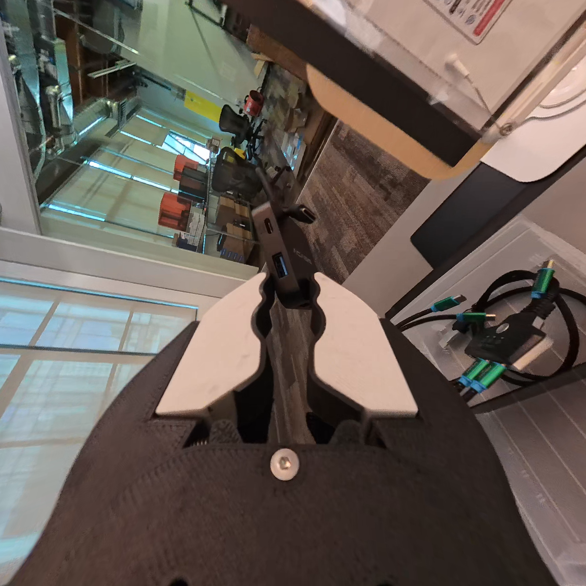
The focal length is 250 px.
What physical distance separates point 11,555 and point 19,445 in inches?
25.37

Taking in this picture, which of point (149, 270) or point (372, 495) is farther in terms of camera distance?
point (149, 270)

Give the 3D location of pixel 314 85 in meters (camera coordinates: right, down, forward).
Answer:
(0.024, -0.233, 0.276)

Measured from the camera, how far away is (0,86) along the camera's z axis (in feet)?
5.668

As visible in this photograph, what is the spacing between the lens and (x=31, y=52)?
2.312 meters

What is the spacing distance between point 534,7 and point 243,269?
11.625 feet

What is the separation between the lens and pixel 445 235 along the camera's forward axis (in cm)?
44.6

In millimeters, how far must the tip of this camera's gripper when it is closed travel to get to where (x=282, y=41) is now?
281

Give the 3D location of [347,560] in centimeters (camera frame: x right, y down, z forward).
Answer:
(0.9, 4.2, 3.9)

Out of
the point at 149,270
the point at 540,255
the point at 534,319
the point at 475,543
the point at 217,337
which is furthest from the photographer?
the point at 149,270

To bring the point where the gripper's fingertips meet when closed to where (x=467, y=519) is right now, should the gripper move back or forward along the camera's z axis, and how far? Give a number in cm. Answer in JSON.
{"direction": "back", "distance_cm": 10.1}

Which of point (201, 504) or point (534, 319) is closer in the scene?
point (201, 504)

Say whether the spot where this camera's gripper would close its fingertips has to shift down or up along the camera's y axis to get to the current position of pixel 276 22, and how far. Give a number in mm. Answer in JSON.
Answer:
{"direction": "up", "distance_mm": 265}

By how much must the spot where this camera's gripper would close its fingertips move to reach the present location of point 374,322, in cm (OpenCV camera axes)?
(3.1, 2.0, -5.2)

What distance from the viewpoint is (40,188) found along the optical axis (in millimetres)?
3262

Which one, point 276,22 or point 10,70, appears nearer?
point 276,22

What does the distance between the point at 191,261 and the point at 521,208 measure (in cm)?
344.3

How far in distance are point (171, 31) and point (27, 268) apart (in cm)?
509.0

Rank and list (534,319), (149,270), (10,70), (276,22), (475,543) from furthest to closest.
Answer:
(149,270) > (10,70) > (276,22) > (534,319) > (475,543)

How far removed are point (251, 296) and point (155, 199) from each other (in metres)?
5.334

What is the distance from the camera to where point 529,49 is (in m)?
0.234

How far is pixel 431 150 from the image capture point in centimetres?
29.8

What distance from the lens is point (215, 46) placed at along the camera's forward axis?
15.982 ft

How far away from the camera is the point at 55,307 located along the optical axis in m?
2.531

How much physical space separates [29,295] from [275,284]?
140.17 inches

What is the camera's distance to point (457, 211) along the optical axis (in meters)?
0.436

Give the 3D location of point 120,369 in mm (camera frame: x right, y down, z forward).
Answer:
(-1696, 750, 2420)
